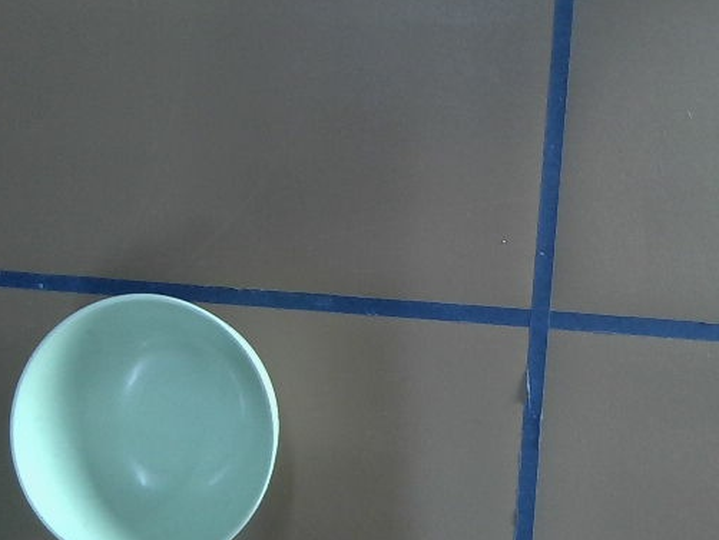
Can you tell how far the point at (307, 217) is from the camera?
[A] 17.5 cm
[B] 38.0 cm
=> [B]
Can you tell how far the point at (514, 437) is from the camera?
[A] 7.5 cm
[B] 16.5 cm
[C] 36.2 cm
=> [C]
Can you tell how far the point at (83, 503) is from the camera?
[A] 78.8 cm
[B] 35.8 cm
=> [B]
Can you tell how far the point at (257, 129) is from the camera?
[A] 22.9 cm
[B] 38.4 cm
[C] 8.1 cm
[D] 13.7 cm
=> [B]
